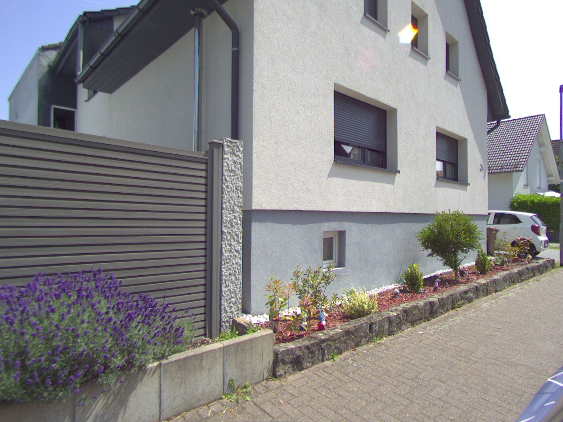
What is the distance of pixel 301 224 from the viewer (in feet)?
16.7

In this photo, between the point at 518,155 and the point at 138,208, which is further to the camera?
the point at 518,155

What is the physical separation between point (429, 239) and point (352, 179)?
2.30 metres

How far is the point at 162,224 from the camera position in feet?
10.0

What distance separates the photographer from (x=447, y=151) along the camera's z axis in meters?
9.21

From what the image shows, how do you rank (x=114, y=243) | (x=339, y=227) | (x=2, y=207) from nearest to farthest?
(x=2, y=207)
(x=114, y=243)
(x=339, y=227)

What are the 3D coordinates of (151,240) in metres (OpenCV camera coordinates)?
(-1.12, 0.25, 3.00)

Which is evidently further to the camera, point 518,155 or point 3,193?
point 518,155

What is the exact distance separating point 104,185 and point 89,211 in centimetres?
23

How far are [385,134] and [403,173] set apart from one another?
2.77ft

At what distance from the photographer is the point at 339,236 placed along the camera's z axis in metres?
5.93

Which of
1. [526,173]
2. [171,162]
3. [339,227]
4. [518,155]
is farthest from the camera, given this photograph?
[526,173]

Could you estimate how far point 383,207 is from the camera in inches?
257

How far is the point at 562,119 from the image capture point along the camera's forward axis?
963 centimetres

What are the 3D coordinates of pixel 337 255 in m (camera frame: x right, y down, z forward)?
(0.94, 0.73, 5.90)

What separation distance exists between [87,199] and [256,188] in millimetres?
2184

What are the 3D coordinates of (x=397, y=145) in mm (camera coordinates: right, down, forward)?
(2322, -1262, 6985)

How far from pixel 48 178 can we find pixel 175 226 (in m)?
1.04

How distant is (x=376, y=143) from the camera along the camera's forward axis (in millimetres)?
6803

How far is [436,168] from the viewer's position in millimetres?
8100

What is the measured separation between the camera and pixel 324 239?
542 cm

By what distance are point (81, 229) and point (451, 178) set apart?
9198 millimetres

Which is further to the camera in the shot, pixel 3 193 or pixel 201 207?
pixel 201 207
